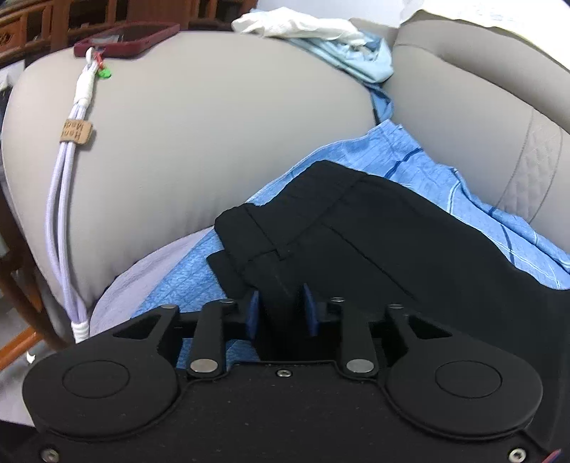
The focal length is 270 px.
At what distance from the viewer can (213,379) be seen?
0.054 m

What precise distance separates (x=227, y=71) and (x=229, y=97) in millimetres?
42

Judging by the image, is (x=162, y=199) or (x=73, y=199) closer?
(x=73, y=199)

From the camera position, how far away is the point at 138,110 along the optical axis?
0.584ft

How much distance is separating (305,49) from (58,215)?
444 millimetres

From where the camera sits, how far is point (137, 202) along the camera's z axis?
0.176 m

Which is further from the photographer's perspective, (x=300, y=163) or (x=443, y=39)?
(x=443, y=39)

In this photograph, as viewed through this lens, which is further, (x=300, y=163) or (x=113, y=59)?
(x=300, y=163)

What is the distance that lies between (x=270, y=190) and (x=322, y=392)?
0.231 m

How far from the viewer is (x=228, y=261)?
178 mm

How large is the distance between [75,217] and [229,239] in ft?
0.377

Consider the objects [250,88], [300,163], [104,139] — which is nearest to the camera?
[104,139]

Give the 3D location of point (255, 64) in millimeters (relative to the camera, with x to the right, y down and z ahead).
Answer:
(-37, -199, 290)

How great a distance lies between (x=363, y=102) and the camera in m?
0.422

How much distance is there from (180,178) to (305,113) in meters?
0.189

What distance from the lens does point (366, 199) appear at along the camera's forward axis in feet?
0.712

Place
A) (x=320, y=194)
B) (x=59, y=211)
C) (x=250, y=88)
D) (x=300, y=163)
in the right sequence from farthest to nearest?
1. (x=300, y=163)
2. (x=250, y=88)
3. (x=320, y=194)
4. (x=59, y=211)

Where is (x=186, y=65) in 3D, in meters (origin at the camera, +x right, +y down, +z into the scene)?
(-0.102, -0.161, 0.224)

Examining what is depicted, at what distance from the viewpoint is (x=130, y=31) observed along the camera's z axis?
0.737ft

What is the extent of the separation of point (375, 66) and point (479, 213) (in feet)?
1.124

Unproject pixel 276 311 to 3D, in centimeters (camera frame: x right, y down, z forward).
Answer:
(-0.4, 4.8, 13.7)

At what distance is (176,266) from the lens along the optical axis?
185mm

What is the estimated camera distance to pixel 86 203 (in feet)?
0.479
